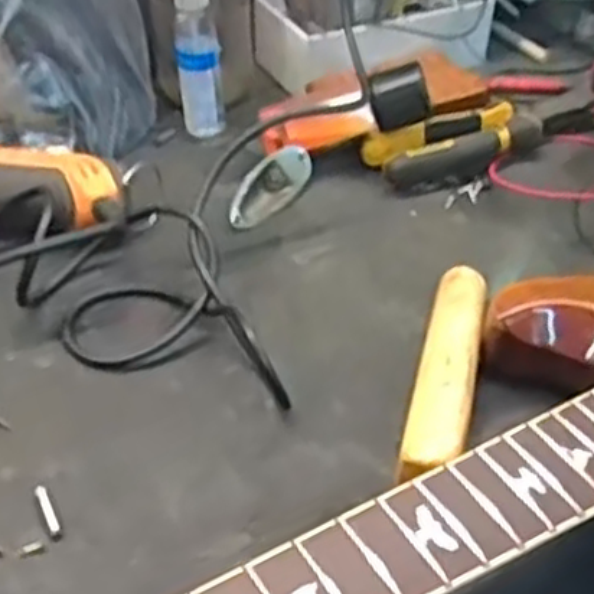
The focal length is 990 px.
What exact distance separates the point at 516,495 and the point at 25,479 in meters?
0.244

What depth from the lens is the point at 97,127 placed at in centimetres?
70.0

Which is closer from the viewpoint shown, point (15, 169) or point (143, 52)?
point (15, 169)

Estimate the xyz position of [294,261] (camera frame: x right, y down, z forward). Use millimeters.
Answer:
(-1, -22, 636)

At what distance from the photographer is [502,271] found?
24.73 inches

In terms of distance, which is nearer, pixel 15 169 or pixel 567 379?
pixel 567 379

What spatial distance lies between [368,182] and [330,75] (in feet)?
0.341

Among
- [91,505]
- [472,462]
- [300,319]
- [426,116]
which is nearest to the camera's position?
[472,462]

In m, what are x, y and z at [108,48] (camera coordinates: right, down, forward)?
(-0.132, -0.175, 0.720)

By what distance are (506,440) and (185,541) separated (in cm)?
16.0

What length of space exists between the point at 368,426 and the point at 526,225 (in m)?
0.220

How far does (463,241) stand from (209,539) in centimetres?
27.9

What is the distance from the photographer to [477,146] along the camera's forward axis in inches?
27.81

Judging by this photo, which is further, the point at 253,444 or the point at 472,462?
the point at 253,444

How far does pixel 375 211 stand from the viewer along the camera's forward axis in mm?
679

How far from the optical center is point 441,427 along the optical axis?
49.2 cm

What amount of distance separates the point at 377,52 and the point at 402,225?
17.6cm

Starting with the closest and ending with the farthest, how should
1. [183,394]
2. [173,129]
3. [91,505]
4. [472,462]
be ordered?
[472,462] < [91,505] < [183,394] < [173,129]

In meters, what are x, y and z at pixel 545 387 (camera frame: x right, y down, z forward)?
(0.136, 0.049, 0.531)

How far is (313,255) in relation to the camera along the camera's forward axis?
64.0 centimetres

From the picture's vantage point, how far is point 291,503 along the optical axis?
0.490m

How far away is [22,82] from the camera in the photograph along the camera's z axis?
67.0 centimetres

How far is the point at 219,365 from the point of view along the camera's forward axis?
0.557 meters
